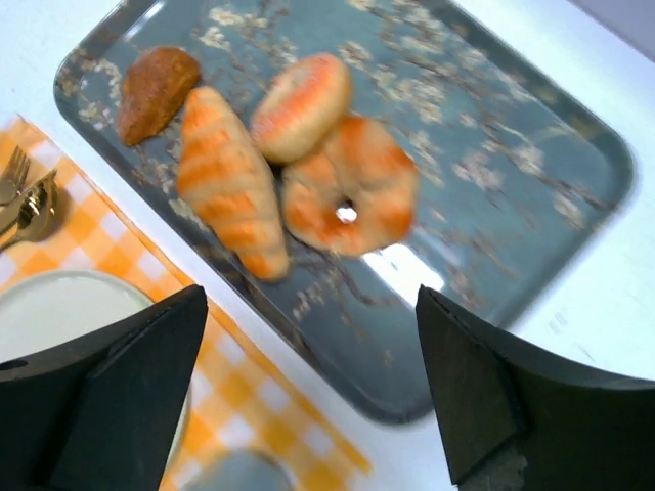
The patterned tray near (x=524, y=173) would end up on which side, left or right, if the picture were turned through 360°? right
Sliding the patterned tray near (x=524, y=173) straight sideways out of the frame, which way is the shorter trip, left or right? right
